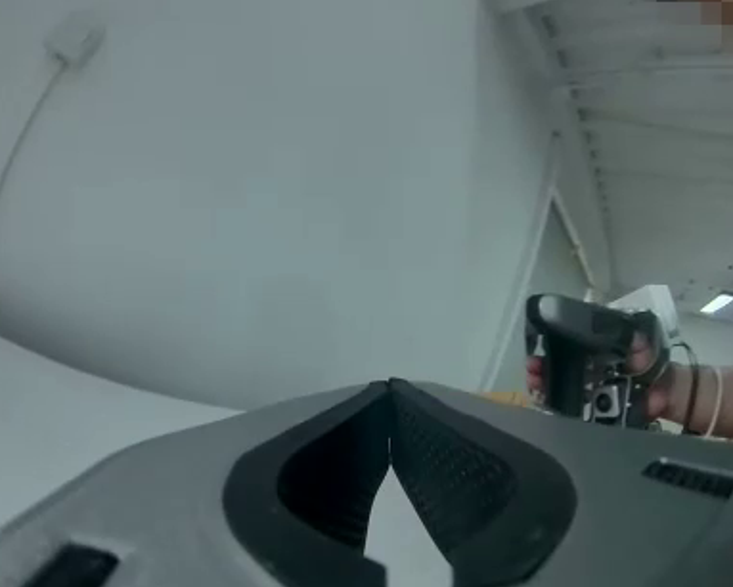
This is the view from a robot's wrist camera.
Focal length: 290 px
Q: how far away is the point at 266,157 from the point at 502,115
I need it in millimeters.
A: Approx. 1175 millimeters
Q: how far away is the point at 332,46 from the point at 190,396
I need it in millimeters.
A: Approx. 925 millimeters
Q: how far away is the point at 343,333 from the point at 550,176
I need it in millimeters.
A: Approx. 1737 millimeters
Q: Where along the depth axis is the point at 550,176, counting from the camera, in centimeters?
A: Approx. 161.8 centimeters
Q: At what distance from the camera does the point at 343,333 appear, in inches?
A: Approx. 34.1 inches
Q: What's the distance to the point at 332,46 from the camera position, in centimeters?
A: Approx. 56.8 centimeters
